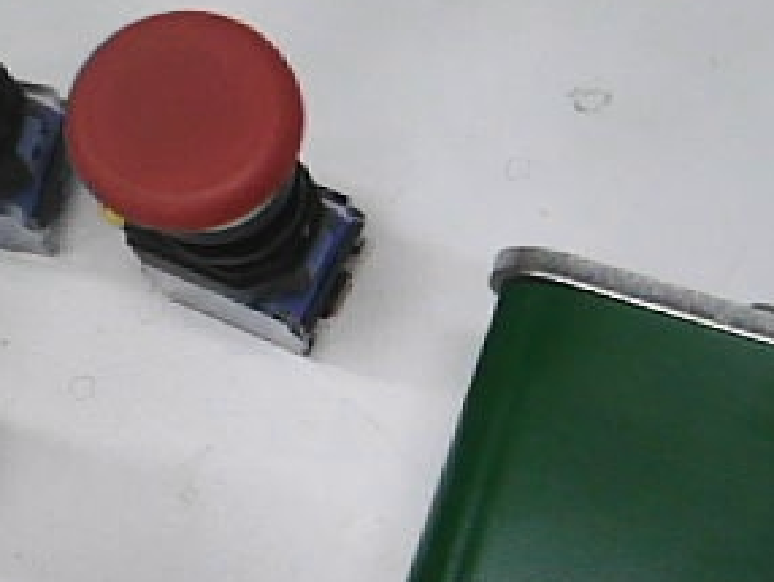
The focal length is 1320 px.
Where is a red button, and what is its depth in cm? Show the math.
Location: (185, 106)
Edges: (69, 121), (304, 121)
Apparent span = 304 - 69 = 235 px
Physical span ~ 3.7 cm
Depth = focal length * physical span / apparent span = 1320 * 3.7 / 235 = 20.8 cm
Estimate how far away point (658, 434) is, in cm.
21.2
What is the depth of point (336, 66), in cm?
30.2
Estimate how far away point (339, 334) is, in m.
0.287
